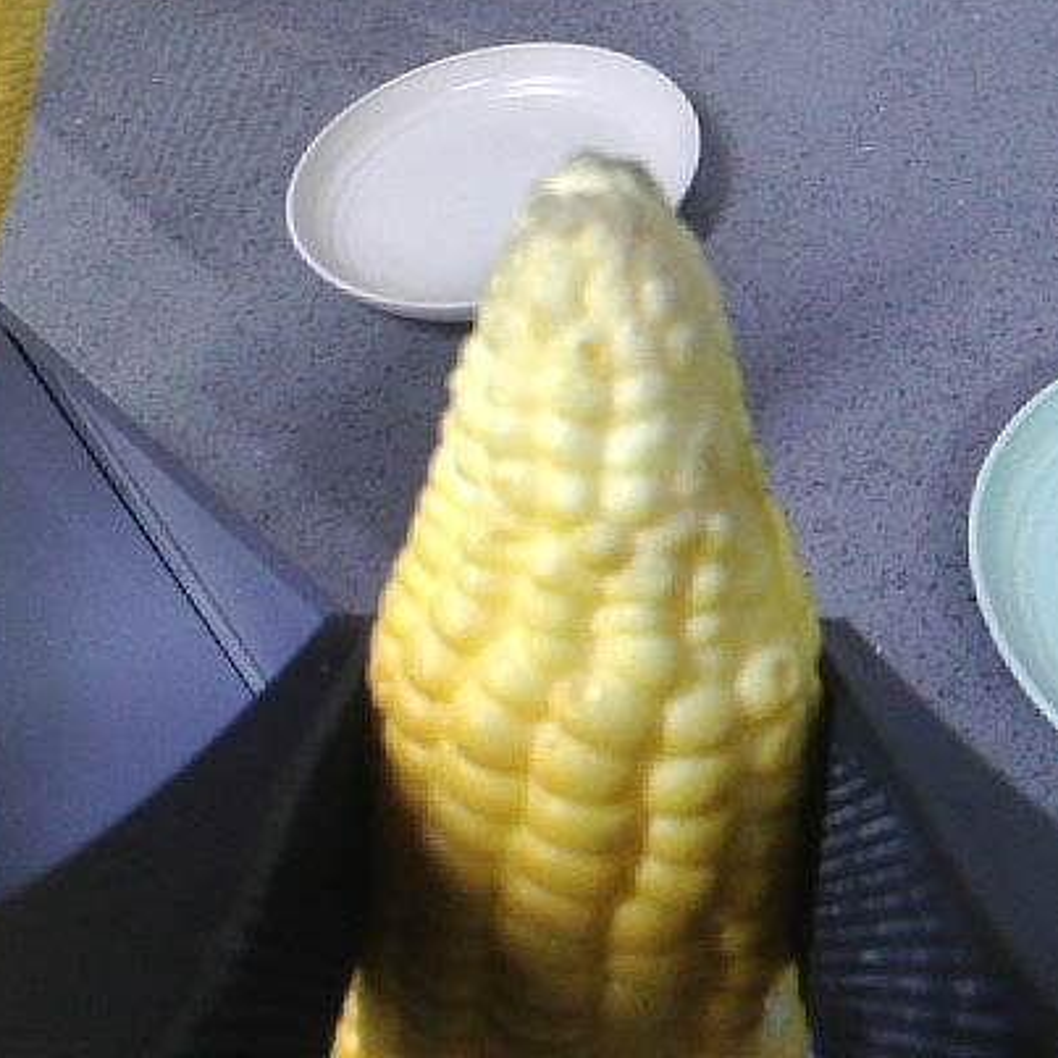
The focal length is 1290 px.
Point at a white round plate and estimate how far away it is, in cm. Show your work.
Position in the image: (410, 190)
Endpoints: (310, 262), (662, 73)
Span in pixels = √((662 - 310)² + (262 - 73)²) = 400 px
Physical span ≈ 19.9 cm
Distance from the camera = focal length × physical span / span in pixels = 1290 × 19.9 / 400 = 64.2 cm
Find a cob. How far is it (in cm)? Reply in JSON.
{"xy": [597, 644], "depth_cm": 8.9}
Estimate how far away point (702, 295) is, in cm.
9.4
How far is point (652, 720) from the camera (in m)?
0.090
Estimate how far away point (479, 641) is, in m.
0.092
